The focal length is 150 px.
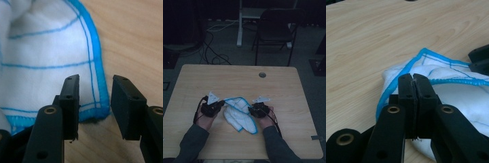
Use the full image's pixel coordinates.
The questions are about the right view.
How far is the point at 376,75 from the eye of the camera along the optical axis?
221mm

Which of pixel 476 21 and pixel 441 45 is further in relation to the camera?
pixel 476 21

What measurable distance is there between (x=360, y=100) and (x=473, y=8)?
1.128ft

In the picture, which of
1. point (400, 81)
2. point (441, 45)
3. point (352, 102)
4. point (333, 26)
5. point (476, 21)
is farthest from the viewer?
point (476, 21)

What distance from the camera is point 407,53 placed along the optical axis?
25.4 cm

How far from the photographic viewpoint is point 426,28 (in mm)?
303

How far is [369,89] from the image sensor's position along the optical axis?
0.204m

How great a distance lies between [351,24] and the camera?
30.2 cm

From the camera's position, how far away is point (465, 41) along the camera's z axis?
282 millimetres

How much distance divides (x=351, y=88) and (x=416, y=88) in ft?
0.461

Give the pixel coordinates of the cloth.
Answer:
(470, 98)

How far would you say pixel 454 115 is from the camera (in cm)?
7.0

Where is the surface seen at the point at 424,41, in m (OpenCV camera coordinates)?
(0.030, -0.074, 0.276)

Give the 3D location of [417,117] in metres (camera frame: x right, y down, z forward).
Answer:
(0.005, 0.020, 0.081)

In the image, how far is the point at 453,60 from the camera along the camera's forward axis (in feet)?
0.787

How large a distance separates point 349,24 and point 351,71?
0.436 feet

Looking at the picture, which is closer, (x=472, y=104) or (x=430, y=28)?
(x=472, y=104)

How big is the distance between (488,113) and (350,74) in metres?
0.190
